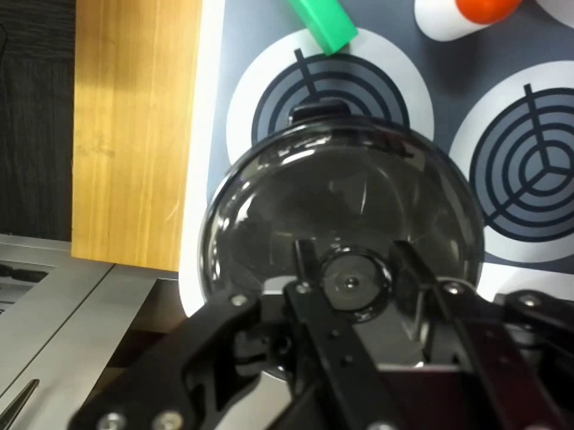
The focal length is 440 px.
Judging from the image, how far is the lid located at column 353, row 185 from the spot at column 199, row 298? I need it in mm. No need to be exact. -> 135 mm
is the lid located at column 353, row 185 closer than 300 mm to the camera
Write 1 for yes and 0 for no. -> 1
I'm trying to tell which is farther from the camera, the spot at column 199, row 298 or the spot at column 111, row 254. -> the spot at column 111, row 254
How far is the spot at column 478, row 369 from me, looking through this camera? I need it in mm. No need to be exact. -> 88 mm
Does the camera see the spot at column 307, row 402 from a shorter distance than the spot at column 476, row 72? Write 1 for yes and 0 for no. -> 1
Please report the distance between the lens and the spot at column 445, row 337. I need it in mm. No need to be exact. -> 113 mm
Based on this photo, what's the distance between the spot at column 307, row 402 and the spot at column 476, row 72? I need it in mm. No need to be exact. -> 222 mm
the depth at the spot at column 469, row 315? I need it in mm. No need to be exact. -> 109 mm
